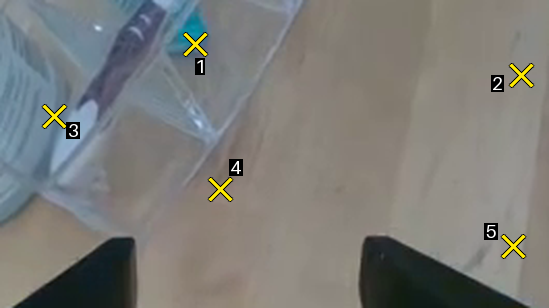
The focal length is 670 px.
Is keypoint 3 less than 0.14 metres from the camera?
no

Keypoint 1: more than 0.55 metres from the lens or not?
no

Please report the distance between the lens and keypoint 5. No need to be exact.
0.25 metres

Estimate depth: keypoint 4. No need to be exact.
0.28 metres

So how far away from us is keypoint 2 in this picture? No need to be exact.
0.27 metres

